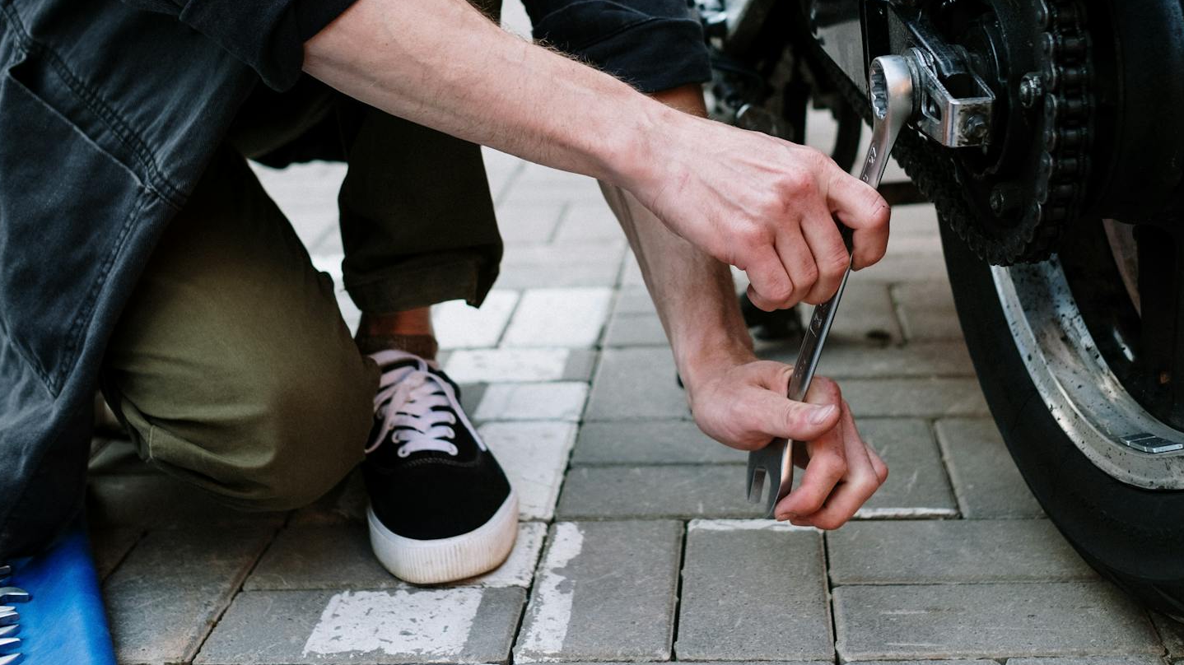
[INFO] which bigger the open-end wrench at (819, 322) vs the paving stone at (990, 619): The open-end wrench.
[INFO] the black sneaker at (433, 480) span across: 8.4 centimeters.
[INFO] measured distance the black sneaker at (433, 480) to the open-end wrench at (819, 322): 30.8 centimeters.
